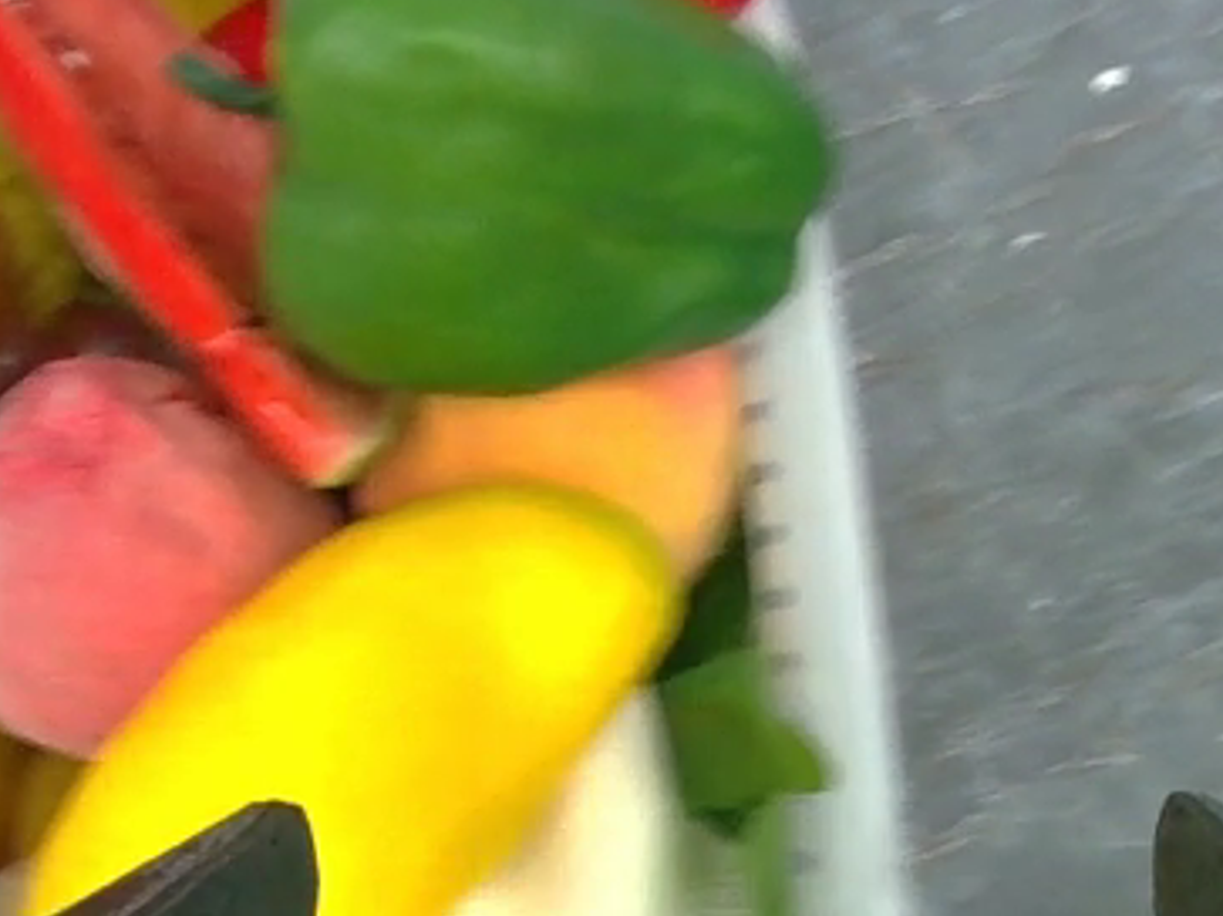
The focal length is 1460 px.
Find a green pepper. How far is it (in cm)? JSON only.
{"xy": [550, 186], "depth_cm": 20.4}
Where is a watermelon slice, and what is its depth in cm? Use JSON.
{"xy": [55, 42], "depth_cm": 23.9}
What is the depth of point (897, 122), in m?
0.431
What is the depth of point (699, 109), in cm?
20.8
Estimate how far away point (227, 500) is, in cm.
24.3
